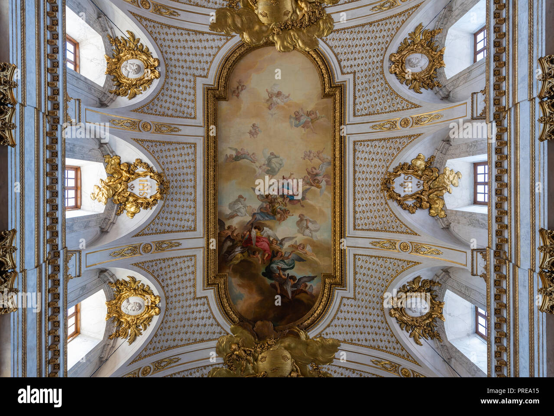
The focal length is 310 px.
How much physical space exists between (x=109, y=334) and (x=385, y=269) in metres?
8.91

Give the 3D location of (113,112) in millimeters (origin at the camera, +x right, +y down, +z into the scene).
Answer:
(-4727, -2769, 9000)

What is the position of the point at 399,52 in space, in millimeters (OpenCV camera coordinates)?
(3687, -4690, 9359)

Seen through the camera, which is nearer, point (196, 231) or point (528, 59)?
point (528, 59)

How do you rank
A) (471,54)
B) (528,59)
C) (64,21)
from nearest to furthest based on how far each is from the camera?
(528,59)
(64,21)
(471,54)

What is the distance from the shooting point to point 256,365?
9994 millimetres

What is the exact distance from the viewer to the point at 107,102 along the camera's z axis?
9455 mm

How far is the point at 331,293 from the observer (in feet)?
35.3

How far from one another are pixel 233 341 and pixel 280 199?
5.08 meters

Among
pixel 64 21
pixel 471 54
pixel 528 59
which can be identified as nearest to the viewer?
pixel 528 59

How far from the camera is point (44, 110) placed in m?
6.71

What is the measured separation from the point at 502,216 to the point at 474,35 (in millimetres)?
5365

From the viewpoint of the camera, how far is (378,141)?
9954mm

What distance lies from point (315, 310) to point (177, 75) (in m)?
9.07

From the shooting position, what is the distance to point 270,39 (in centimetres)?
982

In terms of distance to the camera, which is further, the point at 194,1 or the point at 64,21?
the point at 194,1

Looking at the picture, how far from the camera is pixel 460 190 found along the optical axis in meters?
9.16

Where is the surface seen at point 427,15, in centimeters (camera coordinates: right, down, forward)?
(433, -550, 889)

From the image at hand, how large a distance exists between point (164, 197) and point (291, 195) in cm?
421

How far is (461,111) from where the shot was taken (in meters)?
8.22

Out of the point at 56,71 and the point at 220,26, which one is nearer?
the point at 56,71

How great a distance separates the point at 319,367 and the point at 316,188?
588 centimetres

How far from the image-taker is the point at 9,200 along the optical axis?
599 centimetres
